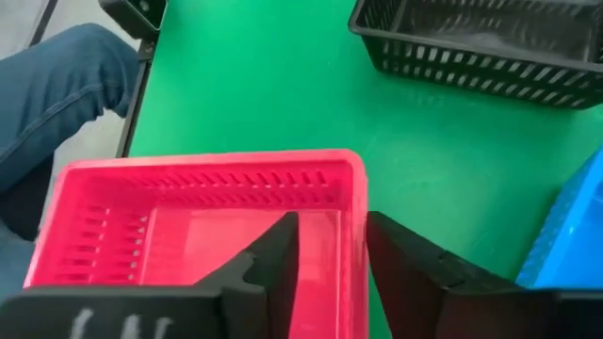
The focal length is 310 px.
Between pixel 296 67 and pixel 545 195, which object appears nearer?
pixel 545 195

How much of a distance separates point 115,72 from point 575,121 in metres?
0.69

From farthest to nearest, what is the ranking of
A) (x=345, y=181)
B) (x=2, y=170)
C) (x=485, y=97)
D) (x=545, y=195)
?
(x=2, y=170), (x=485, y=97), (x=545, y=195), (x=345, y=181)

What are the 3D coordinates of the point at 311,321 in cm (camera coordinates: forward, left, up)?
(15.7, -0.4, -7.7)

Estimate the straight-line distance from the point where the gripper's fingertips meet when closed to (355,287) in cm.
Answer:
2.3

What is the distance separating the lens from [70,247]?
0.15m

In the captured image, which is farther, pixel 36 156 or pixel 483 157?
pixel 36 156

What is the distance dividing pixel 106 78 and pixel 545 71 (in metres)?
0.68

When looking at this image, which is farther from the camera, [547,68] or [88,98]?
[88,98]

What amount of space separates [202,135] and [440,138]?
0.549 ft

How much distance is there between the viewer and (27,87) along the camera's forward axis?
552 mm

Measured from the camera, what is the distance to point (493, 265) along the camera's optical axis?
163mm

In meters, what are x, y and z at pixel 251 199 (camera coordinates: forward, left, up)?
(0.169, 0.029, -0.015)

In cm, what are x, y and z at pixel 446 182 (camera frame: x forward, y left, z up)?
(18.2, -8.5, -0.6)

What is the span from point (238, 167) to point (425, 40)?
0.377ft

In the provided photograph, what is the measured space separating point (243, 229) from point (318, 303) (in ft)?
0.20

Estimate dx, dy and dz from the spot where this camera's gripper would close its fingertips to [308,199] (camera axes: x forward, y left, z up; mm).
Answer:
(52, 8, 4)

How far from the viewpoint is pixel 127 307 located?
0.04 meters

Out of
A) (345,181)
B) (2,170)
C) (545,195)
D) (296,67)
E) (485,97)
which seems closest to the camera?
(345,181)

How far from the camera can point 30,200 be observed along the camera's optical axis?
607 millimetres

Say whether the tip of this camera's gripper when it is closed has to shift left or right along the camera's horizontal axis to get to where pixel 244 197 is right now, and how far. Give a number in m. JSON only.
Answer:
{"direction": "left", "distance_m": 0.043}

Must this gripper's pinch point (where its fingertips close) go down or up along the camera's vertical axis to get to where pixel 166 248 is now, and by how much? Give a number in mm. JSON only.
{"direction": "down", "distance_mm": 28}

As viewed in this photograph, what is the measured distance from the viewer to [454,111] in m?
0.20

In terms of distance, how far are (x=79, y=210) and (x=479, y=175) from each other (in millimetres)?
222

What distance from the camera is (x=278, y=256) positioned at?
7.1cm

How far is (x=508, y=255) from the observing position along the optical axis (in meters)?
0.16

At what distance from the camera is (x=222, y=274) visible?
0.06 meters
